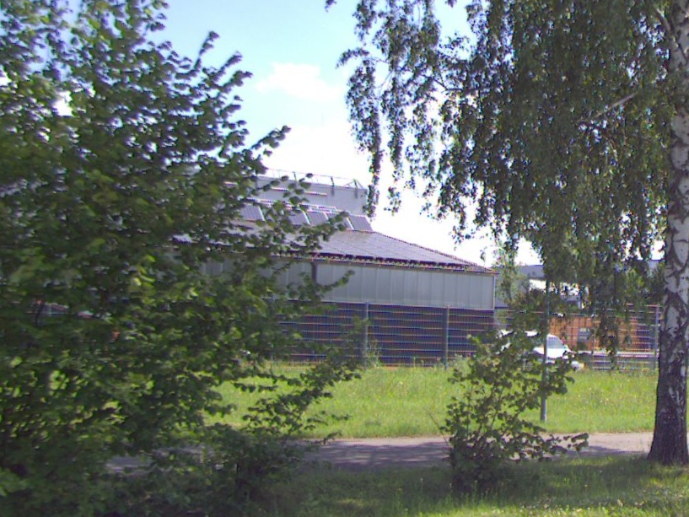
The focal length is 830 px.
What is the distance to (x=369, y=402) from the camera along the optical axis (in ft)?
53.8

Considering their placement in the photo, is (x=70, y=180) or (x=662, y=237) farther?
(x=662, y=237)

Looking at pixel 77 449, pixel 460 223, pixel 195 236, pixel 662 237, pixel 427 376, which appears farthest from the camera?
pixel 427 376

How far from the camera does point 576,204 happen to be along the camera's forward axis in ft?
28.3

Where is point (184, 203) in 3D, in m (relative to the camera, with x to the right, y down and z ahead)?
(-1.10, -0.36, 6.39)

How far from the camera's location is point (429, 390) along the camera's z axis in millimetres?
19294

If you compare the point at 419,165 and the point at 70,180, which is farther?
the point at 419,165

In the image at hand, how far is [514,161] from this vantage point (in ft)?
34.9

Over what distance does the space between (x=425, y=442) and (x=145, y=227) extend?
6.75 m

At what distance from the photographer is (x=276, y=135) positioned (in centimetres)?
704

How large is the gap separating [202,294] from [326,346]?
1616mm

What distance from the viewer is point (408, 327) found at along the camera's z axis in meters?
28.8

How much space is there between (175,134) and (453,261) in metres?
23.4

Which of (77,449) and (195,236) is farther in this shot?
(195,236)

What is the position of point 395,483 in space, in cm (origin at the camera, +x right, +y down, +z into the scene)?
(54, 233, 888)

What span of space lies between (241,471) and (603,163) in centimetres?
507

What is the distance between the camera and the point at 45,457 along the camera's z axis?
6462 mm

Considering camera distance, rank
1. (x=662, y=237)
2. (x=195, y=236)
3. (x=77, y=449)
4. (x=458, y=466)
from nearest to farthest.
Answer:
(x=77, y=449)
(x=195, y=236)
(x=458, y=466)
(x=662, y=237)

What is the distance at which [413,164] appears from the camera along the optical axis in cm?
1183

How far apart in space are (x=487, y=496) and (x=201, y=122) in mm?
4388

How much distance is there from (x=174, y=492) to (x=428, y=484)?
9.61ft

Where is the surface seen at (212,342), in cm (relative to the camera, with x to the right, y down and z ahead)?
(-92, 59, 631)

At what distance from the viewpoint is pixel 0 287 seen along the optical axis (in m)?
6.23
